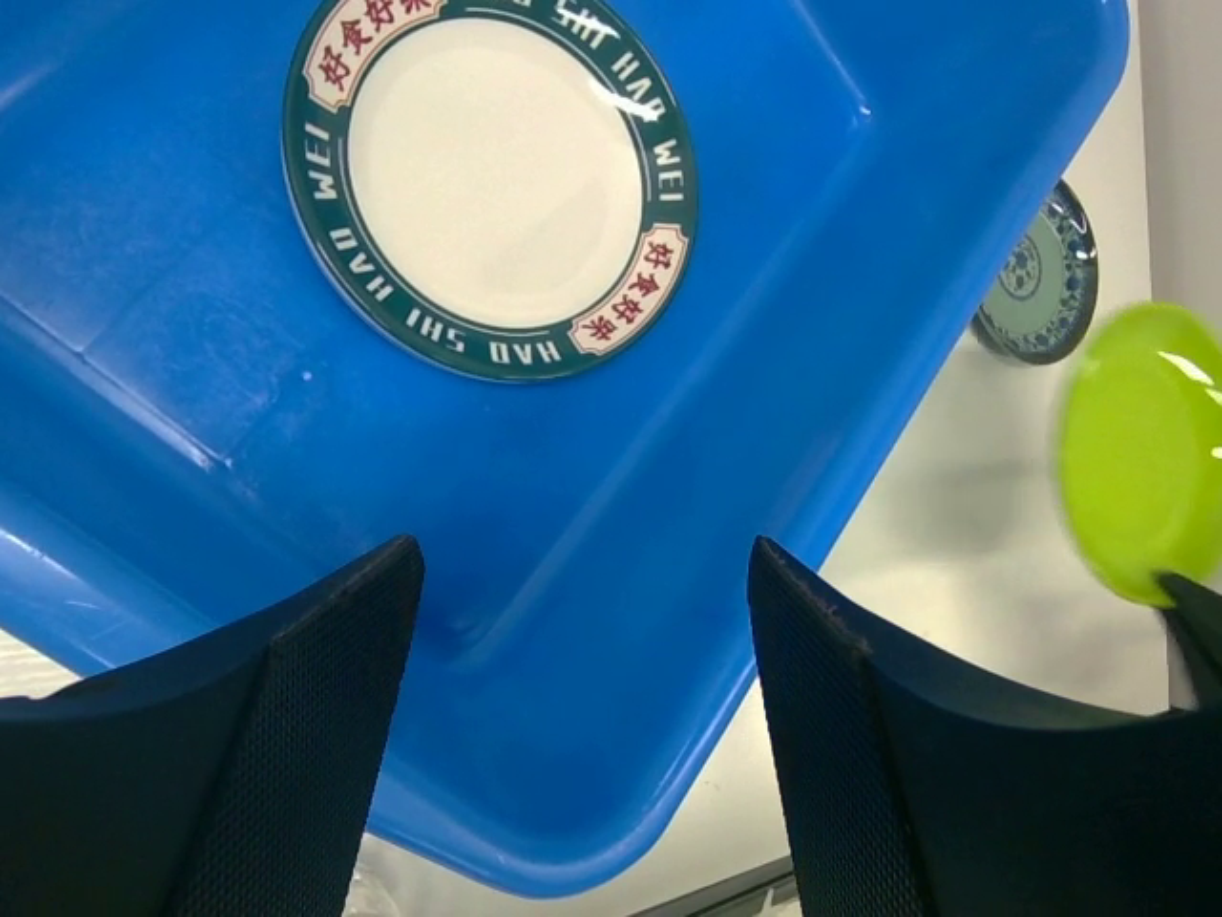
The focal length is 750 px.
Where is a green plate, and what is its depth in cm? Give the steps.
Location: (1138, 449)
Opposite edges: (1139, 304), (1139, 600)
Size in the image = 600 - 304 = 296 px
Real size ≈ 14.6 cm
Distance from the camera = focal length * real size / size in the image = 750 * 14.6 / 296 = 37.0 cm
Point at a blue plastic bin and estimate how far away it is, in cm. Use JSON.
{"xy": [214, 434], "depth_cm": 31.8}
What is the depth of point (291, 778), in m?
0.09
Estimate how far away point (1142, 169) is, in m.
0.64
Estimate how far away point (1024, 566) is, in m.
0.56
